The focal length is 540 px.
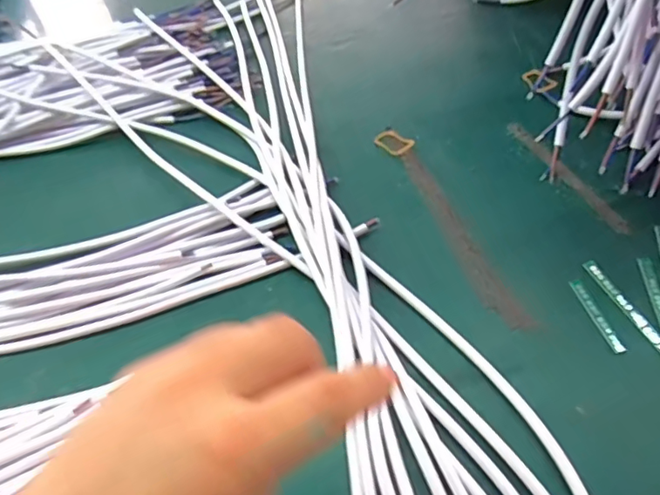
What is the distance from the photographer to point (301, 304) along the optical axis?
14.22 inches

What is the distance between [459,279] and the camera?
1.183 ft

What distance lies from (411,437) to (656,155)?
28.0 cm

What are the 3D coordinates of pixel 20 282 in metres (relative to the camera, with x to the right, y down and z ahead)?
(-0.228, 0.026, 0.410)

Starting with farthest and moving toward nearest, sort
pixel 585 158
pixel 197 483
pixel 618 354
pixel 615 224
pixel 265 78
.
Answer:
pixel 265 78, pixel 585 158, pixel 615 224, pixel 618 354, pixel 197 483

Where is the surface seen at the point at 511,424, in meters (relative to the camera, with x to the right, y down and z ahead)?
(0.099, 0.097, 0.291)

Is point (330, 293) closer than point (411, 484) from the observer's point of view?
No

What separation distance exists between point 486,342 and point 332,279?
10.7 centimetres

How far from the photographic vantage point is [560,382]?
30.2 centimetres

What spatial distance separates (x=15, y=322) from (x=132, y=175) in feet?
0.64

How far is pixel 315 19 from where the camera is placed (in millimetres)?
632

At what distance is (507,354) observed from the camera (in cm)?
31.8

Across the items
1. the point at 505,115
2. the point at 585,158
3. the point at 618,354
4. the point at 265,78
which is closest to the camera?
the point at 618,354

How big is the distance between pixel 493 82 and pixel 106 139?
0.39m

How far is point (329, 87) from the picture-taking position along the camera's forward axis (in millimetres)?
535

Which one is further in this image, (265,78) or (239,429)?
(265,78)

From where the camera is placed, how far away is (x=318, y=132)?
1.596 ft

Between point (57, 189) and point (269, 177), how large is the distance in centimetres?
22.7

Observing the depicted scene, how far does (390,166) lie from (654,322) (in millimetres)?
227

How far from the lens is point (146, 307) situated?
1.262ft

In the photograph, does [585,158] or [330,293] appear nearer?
[330,293]

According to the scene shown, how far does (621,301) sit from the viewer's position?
0.33m

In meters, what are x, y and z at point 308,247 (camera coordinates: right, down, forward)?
(-0.015, 0.000, 0.380)
